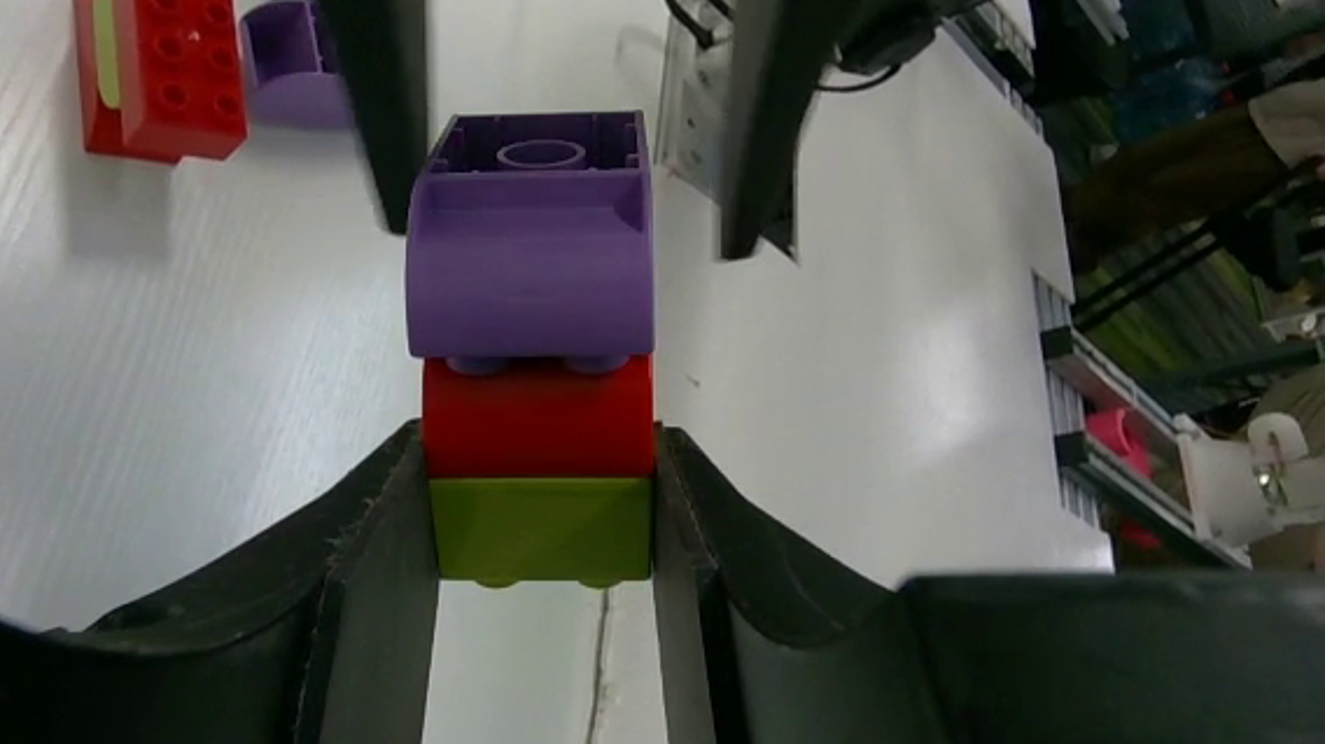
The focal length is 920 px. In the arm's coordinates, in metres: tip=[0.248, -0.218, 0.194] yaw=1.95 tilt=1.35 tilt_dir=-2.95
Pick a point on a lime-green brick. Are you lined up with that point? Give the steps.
Lime-green brick: pixel (509, 530)
Going straight down, the gripper lands at: (176, 587)
Gap right in the image ≈ -0.011 m (as if seen from straight overhead; perspective puts the point's pixel right of the landing spot)
Gap up in the image ≈ -0.016 m (as if seen from straight overhead; perspective puts the point's pixel above the landing spot)
Image right, in the arm's axes = (cos(yaw), sin(yaw)) = (cos(1.95), sin(1.95)) = (-0.370, 0.929)
Image up, in the arm's axes = (-sin(yaw), cos(yaw)) = (-0.929, -0.370)
Move = gap right * image right + gap up * image up = -0.011 * (-0.370, 0.929) + (-0.016) * (-0.929, -0.370) = (0.019, -0.004) m
Goal = tip + move = (0.248, -0.218) + (0.019, -0.004) = (0.267, -0.222) m
Distance to move = sqrt(0.019^2 + (-0.004)^2) = 0.019 m
Lined up (within 0.02 m)? 0.019 < 0.02, so yes
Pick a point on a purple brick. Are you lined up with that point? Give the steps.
Purple brick: pixel (528, 229)
Going straight down, the gripper lands at: (176, 587)
Gap right in the image ≈ -0.027 m (as if seen from straight overhead; perspective puts the point's pixel right of the landing spot)
Gap up in the image ≈ 0.017 m
Image right, in the arm's axes = (cos(yaw), sin(yaw)) = (cos(1.95), sin(1.95)) = (-0.370, 0.929)
Image up, in the arm's axes = (-sin(yaw), cos(yaw)) = (-0.929, -0.370)
Move = gap right * image right + gap up * image up = -0.027 * (-0.370, 0.929) + 0.017 * (-0.929, -0.370) = (-0.006, -0.031) m
Goal = tip + move = (0.248, -0.218) + (-0.006, -0.031) = (0.242, -0.249) m
Distance to move = sqrt((-0.006)^2 + (-0.031)^2) = 0.032 m
Lined up (within 0.02 m)? 0.032 >= 0.02, so no
